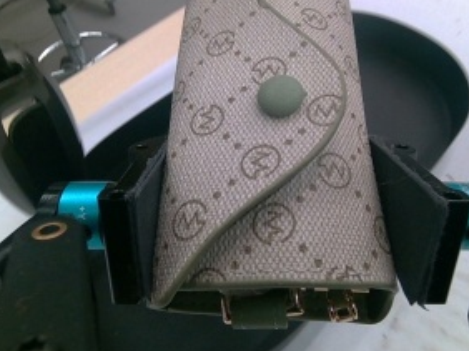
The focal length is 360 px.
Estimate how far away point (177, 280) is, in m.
0.08
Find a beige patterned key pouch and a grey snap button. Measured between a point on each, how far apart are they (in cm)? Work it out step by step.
Beige patterned key pouch: at (271, 242), depth ~ 7.6 cm
Grey snap button: at (281, 90), depth ~ 8.5 cm
Gap in the image plane ~ 3.4 cm
Depth gap = 8.5 - 7.6 = 0.9 cm
Total distance = sqrt(gap in the image plane**2 + depth gap**2) = sqrt(3.4**2 + 0.9**2) = 3.5 cm
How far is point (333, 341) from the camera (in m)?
0.18
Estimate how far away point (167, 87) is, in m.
0.30
